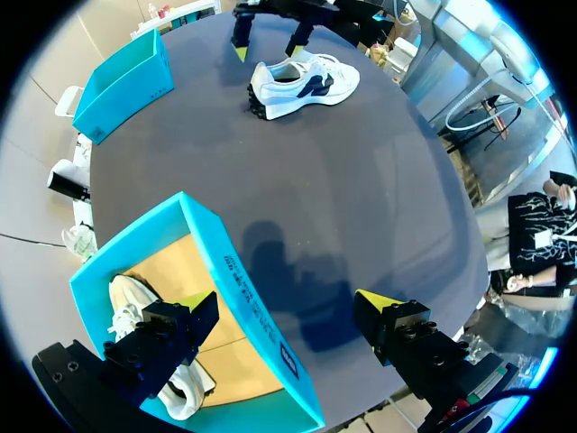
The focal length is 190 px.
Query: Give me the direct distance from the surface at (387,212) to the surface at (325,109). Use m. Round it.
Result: 0.27 m
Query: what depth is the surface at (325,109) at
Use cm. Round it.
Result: 38 cm
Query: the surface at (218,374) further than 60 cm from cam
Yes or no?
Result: no
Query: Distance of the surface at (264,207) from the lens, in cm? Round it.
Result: 33 cm
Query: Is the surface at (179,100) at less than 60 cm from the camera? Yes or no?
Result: yes
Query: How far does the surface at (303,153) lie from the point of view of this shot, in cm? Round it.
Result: 36 cm
